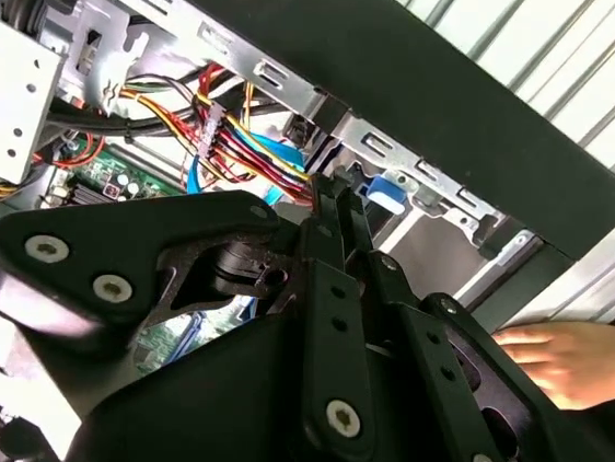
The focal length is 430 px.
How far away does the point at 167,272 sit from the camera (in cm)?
9.1

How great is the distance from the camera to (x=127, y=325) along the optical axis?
68 mm

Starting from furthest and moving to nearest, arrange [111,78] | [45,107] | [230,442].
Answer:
[111,78], [45,107], [230,442]

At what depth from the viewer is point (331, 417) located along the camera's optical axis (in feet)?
0.207

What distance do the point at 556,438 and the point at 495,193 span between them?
10.5 cm

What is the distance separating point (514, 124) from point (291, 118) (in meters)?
0.163

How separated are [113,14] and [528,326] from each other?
1.433ft

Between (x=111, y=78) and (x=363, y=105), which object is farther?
(x=111, y=78)

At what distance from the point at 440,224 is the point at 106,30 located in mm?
231

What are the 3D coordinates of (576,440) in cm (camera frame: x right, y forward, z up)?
(5.6, 8.9, -4.3)

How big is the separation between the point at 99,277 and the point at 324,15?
0.110m

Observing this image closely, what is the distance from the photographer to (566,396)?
411 millimetres

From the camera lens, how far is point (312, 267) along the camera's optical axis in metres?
0.098

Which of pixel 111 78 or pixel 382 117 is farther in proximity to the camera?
pixel 111 78

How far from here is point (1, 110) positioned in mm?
162

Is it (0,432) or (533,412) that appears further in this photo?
(0,432)

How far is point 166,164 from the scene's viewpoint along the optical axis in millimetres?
337

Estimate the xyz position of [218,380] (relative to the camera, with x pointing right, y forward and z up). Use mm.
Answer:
(-14, 69, -24)

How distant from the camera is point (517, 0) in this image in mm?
292

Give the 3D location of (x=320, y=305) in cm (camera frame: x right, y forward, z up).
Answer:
(0.2, 8.6, -1.5)

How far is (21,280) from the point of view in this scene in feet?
0.209

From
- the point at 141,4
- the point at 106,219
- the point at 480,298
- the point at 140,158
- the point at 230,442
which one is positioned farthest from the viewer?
the point at 140,158

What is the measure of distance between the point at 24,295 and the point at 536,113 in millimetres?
163
